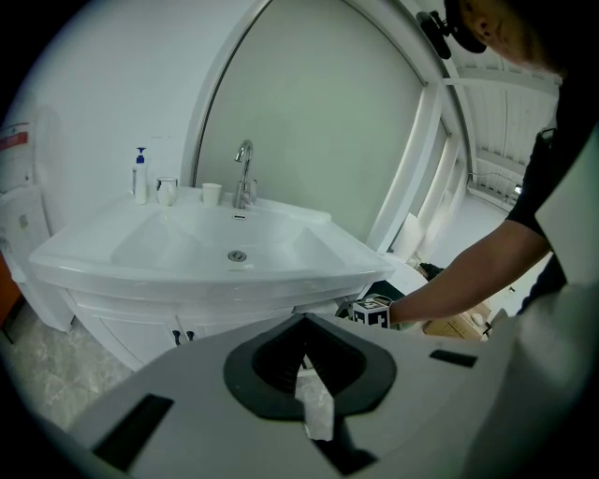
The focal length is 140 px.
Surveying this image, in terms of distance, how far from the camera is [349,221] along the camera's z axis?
1.22 m

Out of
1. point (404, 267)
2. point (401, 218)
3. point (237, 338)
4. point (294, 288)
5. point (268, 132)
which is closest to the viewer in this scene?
point (237, 338)

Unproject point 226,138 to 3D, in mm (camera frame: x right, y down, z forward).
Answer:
(-376, -510, 566)

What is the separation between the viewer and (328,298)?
0.43m

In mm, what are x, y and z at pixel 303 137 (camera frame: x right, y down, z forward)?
(12, -608, 716)

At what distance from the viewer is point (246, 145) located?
37.8 centimetres

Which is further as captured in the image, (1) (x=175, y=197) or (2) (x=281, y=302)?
(1) (x=175, y=197)

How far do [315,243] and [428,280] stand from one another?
1.75 m

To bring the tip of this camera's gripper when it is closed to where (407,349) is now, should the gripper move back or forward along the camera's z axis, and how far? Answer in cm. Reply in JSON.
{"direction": "back", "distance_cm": 6.4}

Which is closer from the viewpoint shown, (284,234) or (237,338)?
(237,338)

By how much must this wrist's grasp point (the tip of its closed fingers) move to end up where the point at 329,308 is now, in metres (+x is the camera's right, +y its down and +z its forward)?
(0.110, 0.228, 0.443)

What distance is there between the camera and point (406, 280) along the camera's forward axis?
123.8 cm

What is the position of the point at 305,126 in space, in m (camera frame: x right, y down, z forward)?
(0.023, -0.661, 0.686)

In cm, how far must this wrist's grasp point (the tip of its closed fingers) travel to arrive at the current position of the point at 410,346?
7.6

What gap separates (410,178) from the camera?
1.08 meters

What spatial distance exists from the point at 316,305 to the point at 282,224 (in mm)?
373

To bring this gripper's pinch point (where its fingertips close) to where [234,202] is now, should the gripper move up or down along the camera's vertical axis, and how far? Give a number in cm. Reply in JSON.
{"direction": "up", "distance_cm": 21.5}

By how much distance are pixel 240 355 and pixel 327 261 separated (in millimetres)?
465

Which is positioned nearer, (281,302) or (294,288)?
(294,288)

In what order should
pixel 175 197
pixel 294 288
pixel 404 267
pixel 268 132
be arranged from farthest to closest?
1. pixel 404 267
2. pixel 268 132
3. pixel 175 197
4. pixel 294 288

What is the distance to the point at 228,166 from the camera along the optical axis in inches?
25.18

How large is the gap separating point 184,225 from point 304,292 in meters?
0.49

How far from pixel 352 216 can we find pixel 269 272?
3.668 ft

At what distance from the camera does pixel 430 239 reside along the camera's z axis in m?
2.21

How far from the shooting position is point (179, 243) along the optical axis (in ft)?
1.30

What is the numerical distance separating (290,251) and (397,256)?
2.17m

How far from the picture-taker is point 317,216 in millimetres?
791
